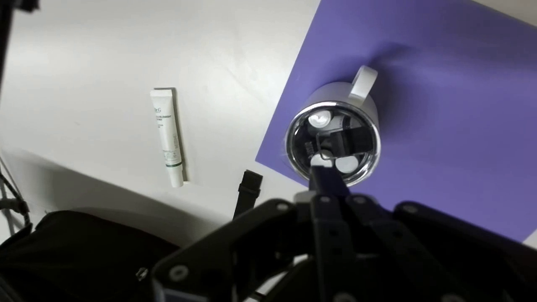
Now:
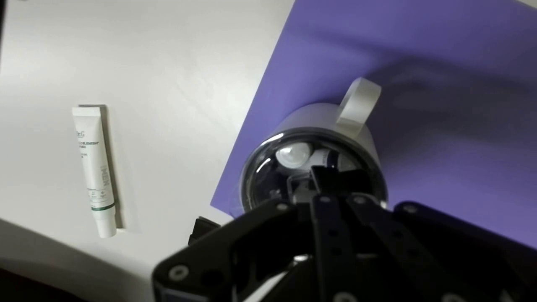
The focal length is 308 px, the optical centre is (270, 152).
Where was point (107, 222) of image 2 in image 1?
[177, 175]
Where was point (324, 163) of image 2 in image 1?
[341, 125]
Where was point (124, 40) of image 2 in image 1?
[189, 38]
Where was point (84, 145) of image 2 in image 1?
[160, 118]
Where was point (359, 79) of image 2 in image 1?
[363, 67]
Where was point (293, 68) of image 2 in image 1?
[317, 56]
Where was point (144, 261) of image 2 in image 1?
[205, 206]
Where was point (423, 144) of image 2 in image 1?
[415, 109]
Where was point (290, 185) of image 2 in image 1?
[318, 139]
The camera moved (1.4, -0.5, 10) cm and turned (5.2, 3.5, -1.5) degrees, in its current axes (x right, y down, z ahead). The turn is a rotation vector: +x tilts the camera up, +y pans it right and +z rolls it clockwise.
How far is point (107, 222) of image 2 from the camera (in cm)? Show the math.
Match in image 1: (177, 175)
Lens distortion: small
With the camera's turn undone = (177, 175) rotated by (-5.2, -3.5, 1.5) degrees = (154, 201)
Shift in x = 154 - 107 = 47 px
Pixels from centre = 154 - 270 = -116 px
Depth = (focal length × move right - pixels from centre × move ahead) / shift = (308 × 1.4 - (-116) × 10) / 47 = (431.2 - (-1160)) / 47 = 1591.2 / 47 = 33.9 cm
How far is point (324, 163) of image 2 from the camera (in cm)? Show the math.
Match in image 1: (341, 125)
Lens distortion: small
With the camera's turn undone = (341, 125) rotated by (-5.2, -3.5, 1.5) degrees = (322, 155)
Shift in y = 155 - 163 = -8 px, too small to triangulate
Depth by eye ≈ 18.5 cm
